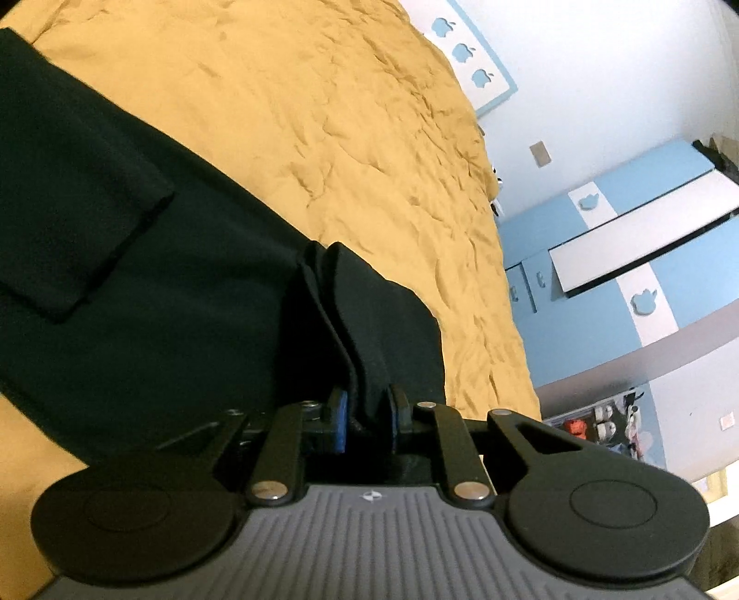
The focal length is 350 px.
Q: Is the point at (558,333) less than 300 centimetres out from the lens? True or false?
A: True.
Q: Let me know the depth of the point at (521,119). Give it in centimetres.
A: Approx. 178.8 centimetres.
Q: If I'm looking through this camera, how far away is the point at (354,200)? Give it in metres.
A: Approx. 0.383 metres.
